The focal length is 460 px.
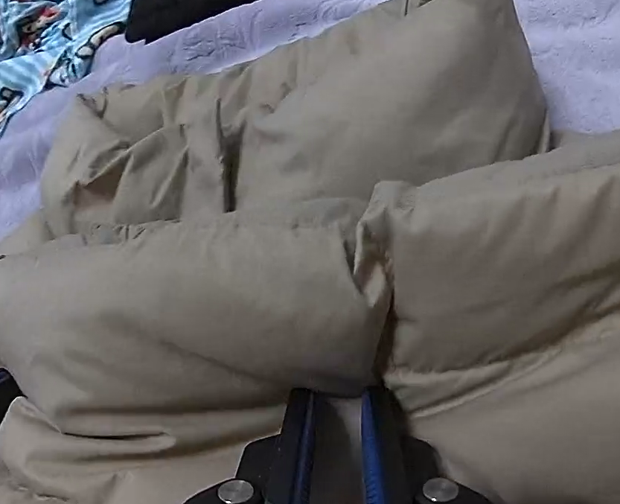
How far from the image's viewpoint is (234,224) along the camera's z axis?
0.374ft

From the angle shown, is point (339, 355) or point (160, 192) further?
point (160, 192)

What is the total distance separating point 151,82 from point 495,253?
0.658 feet

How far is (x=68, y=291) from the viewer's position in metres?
0.120

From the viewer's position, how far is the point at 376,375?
0.343 feet

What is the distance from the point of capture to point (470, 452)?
8.8cm

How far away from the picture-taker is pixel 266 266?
0.102m

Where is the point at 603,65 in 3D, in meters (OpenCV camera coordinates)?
(0.129, -0.087, 0.163)

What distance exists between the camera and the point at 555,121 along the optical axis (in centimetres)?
16.2

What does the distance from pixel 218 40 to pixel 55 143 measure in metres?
0.128

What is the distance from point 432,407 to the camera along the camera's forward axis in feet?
0.330

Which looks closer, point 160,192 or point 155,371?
point 155,371

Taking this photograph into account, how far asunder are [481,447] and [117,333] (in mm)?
92

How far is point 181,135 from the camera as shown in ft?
0.576

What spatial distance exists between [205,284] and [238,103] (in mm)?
104

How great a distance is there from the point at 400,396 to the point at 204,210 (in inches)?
3.55

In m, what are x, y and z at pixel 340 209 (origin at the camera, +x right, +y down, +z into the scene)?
(0.007, -0.010, 0.109)

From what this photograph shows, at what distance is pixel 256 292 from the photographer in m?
0.101

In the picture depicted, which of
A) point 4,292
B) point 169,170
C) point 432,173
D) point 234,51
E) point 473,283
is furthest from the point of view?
point 234,51

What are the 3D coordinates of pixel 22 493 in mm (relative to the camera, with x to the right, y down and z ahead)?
(-108, 85, 128)

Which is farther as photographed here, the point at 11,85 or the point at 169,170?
the point at 11,85

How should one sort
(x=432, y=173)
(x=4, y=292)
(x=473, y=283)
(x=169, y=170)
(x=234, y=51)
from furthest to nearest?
1. (x=234, y=51)
2. (x=169, y=170)
3. (x=4, y=292)
4. (x=432, y=173)
5. (x=473, y=283)

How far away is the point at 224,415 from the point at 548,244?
3.47 inches
